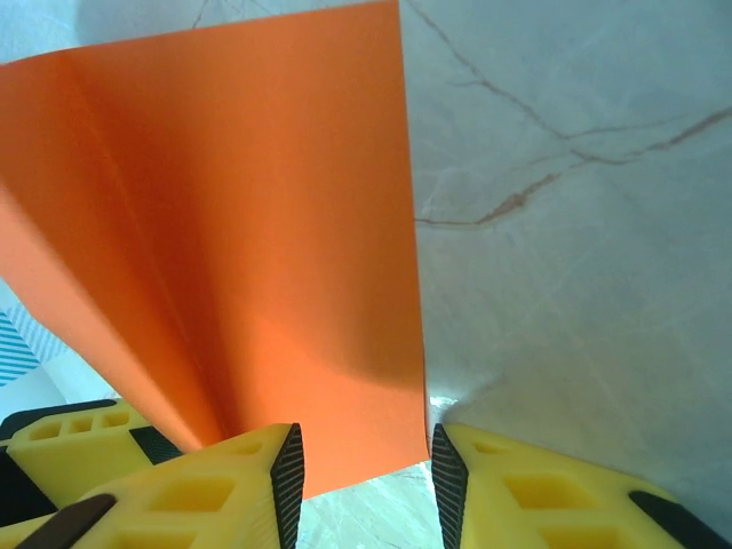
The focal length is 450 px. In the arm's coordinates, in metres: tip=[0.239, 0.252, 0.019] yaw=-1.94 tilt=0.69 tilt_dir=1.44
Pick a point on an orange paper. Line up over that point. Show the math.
Orange paper: pixel (207, 195)
Spot straight below the gripper: (392, 418)
Error right in the picture ≈ -0.043 m
Error up in the picture ≈ 0.044 m
Picture right, in the arm's axes = (cos(yaw), sin(yaw)) = (cos(-1.94), sin(-1.94)) = (-0.361, -0.933)
Picture up, in the arm's axes = (-sin(yaw), cos(yaw)) = (0.933, -0.361)
Move = error right · picture right + error up · picture up = -0.043 · (-0.361, -0.933) + 0.044 · (0.933, -0.361) = (0.057, 0.024) m
New position = tip + move = (0.239, 0.252) + (0.057, 0.024) = (0.296, 0.276) m
Distance to move = √(0.057² + 0.024²) = 0.062 m
Lined up before moving (within 0.02 m)? 0.062 ≥ 0.02, so no
